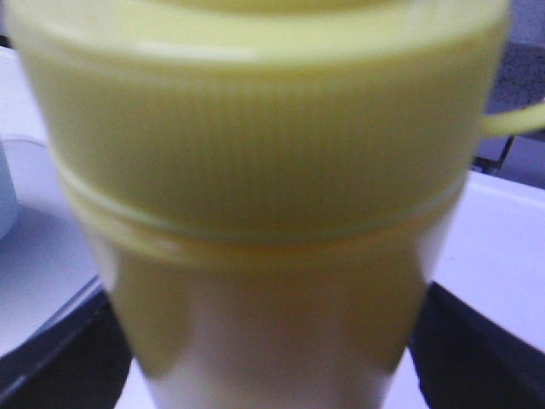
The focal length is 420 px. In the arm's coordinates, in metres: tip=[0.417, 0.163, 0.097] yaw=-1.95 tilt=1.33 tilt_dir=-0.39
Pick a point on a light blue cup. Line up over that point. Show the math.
Light blue cup: pixel (12, 206)
Spot straight below the gripper: (280, 309)
Gap right in the picture ~ -0.121 m
Gap up in the picture ~ 0.079 m
Picture right, in the arm's axes = (cos(yaw), sin(yaw)) = (cos(-1.95), sin(-1.95)) = (-0.370, -0.929)
Picture up, in the arm's axes = (-sin(yaw), cos(yaw)) = (0.929, -0.370)
Move = gap right * picture right + gap up * picture up = -0.121 * (-0.370, -0.929) + 0.079 * (0.929, -0.370) = (0.118, 0.083) m
New position = tip + move = (0.417, 0.163) + (0.118, 0.083) = (0.535, 0.246) m
Distance to move = sqrt(0.118**2 + 0.083**2) = 0.144 m
Already lined up (within 0.02 m)? 0.144 >= 0.02, so no
